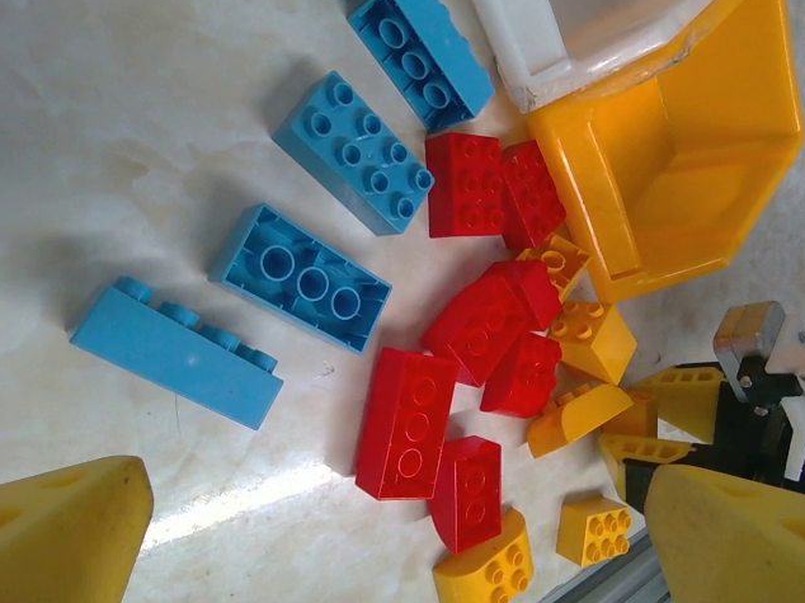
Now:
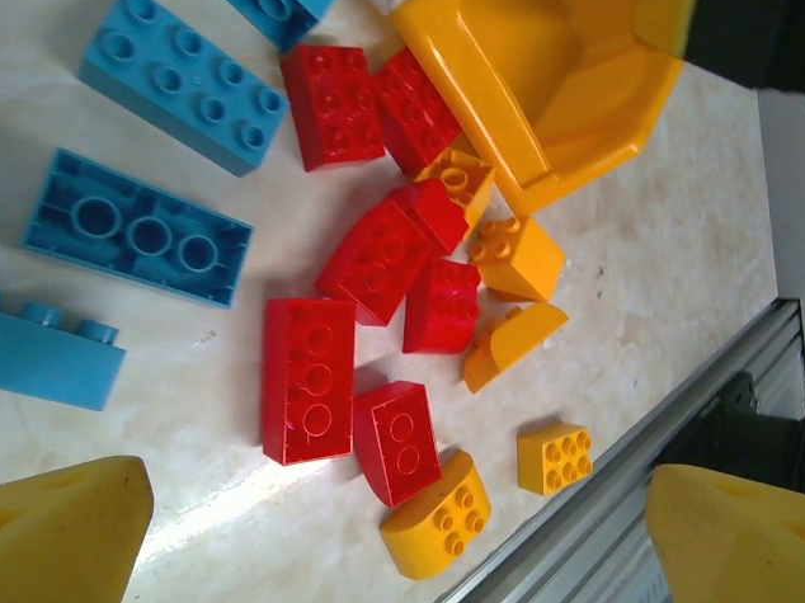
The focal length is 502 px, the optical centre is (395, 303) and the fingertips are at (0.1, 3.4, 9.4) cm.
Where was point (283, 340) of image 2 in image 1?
[397, 388]
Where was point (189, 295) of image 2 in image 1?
[332, 338]
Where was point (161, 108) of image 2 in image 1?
[339, 176]
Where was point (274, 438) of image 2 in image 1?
[372, 473]
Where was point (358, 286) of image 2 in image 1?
[463, 348]
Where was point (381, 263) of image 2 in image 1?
[484, 330]
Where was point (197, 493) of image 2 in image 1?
[294, 509]
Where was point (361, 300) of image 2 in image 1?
[463, 361]
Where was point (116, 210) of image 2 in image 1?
[292, 258]
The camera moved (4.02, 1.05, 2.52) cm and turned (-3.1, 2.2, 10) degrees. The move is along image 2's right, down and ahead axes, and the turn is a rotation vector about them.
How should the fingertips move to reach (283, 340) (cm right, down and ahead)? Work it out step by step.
Match in image 1: (397, 388)
Lens distortion: small
With the camera's turn undone = (397, 388) rotated by (3.1, -2.2, -10) degrees = (390, 360)
Disparity in x = 390 - 283 = 107 px
Pixels from centre = 390 - 395 = -5 px
Depth = (focal length * move right - pixels from centre * move ahead) / disparity = (502 * 4.02 - (-5) * 2.52) / 107 = (2018.04 - (-12.6)) / 107 = 2030.64 / 107 = 19.0 cm
Right of the camera = (x - centre x) * depth / focal length = (283 - 395) * 19.0 / 502 = -4.2 cm
Down from the camera = (y - centre y) * depth / focal length = (340 - 303) * 19.0 / 502 = 1.4 cm
Offset = (right, down, depth) - fingertips = (-4.2, 1.4, 19.0) - (0.1, 3.4, 9.4) = (-4.3, -2.0, 9.6) cm
Would the fingertips close on that exact spot? no
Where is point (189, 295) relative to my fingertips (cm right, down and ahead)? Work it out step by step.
Match in image 1: (332, 338)
Lens distortion: small
With the camera's turn undone = (332, 338) rotated by (3.1, -2.2, -10) degrees = (317, 323)
Disparity in x = 317 - 189 = 128 px
Pixels from centre = 317 - 395 = -78 px
Depth = (focal length * move right - pixels from centre * move ahead) / disparity = (502 * 4.02 - (-78) * 2.52) / 128 = (2018.04 - (-196.56)) / 128 = 2214.6 / 128 = 17.3 cm
Right of the camera = (x - centre x) * depth / focal length = (189 - 395) * 17.3 / 502 = -7.1 cm
Down from the camera = (y - centre y) * depth / focal length = (295 - 303) * 17.3 / 502 = -0.3 cm
Offset = (right, down, depth) - fingertips = (-7.1, -0.3, 17.3) - (0.1, 3.4, 9.4) = (-7.2, -3.7, 7.9) cm
Would the fingertips close on that exact spot? no
